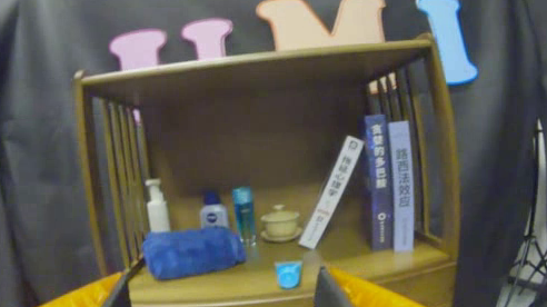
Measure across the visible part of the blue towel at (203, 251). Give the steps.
Physical size ≈ 17.3 cm
Endpoints: (144, 257), (243, 248)
Size in pixels = √((243 − 144)² + (257 − 248)²) = 99 px
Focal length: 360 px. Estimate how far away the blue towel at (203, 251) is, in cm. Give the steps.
Depth = focal length × physical size ÷ size in pixels = 360 × 17.3 ÷ 99 = 62.9 cm
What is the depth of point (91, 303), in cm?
11.5
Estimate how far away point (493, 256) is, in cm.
89.7
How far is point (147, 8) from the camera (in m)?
0.881
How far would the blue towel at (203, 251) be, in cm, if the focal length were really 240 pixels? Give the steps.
Depth = focal length × physical size ÷ size in pixels = 240 × 17.3 ÷ 99 = 41.9 cm
